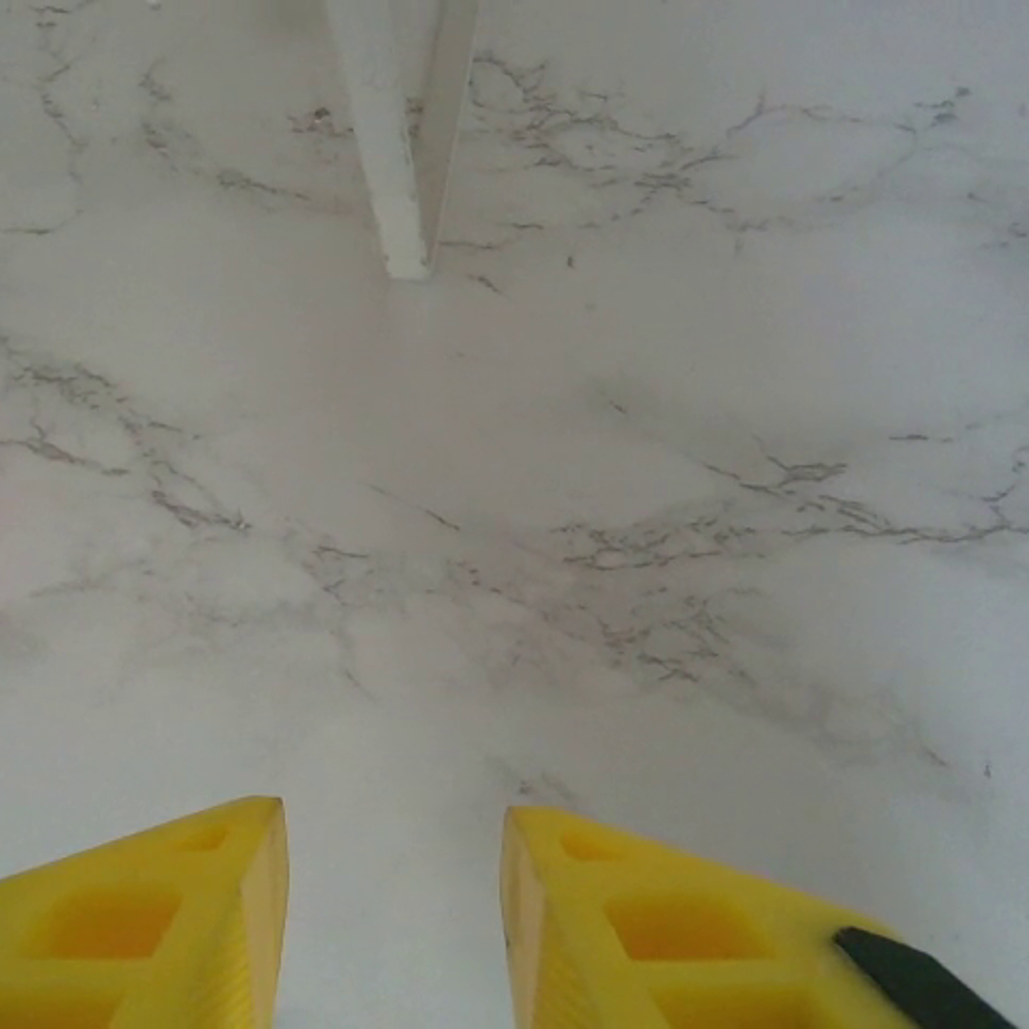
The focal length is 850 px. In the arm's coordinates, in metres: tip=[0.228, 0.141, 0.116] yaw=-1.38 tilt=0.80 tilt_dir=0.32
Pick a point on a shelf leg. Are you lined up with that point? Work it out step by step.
Shelf leg: pixel (397, 129)
Where the gripper would land if lowered vertically: (458, 845)
Offset right in the image ~ -0.006 m
Offset up in the image ~ 0.145 m
Image right, in the arm's axes = (cos(yaw), sin(yaw)) = (cos(-1.38), sin(-1.38)) = (0.190, -0.982)
Image up, in the arm's axes = (-sin(yaw), cos(yaw)) = (0.982, 0.190)
Move = offset right * image right + offset up * image up = -0.006 * (0.190, -0.982) + 0.145 * (0.982, 0.190) = (0.141, 0.033) m
New position = tip + move = (0.228, 0.141) + (0.141, 0.033) = (0.369, 0.174) m
Length of the move = sqrt(0.141**2 + 0.033**2) = 0.145 m
Lined up (within 0.02 m)? 0.145 >= 0.02, so no
